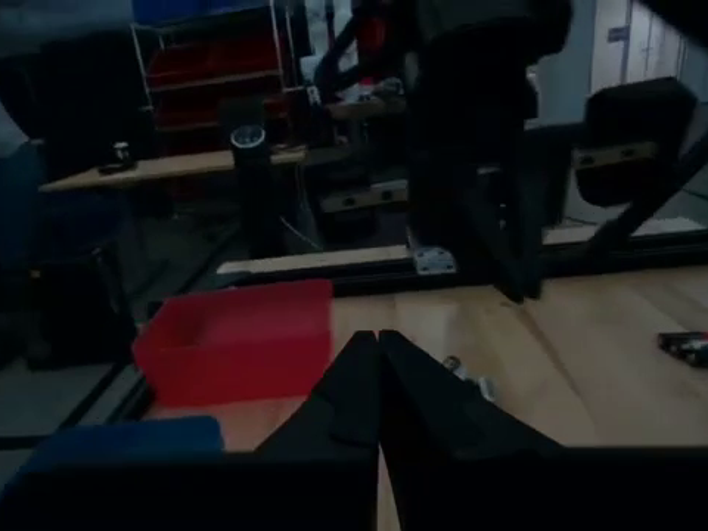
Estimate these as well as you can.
Prompt: For this image, determine the depth of the spot at (160,108).
Response: 11.9 ft

Prompt: Is the spot at (285,87) more distant from the camera than 18 ft? Write 1 for yes and 0 for no.
Response: 0

Prompt: Depth estimate for the spot at (313,136), please.
Response: 9.3 ft

Prompt: Say the depth of the spot at (311,40).
Response: 8.1 ft

Prompt: How far away from the viewer does the spot at (146,376) sit?
Response: 1.4 ft

Prompt: What's the depth of the spot at (275,43) in this frame?
Response: 11.5 ft

Prompt: I'd like to know the distance between the spot at (525,157) and the spot at (146,376).
Response: 1.2 ft

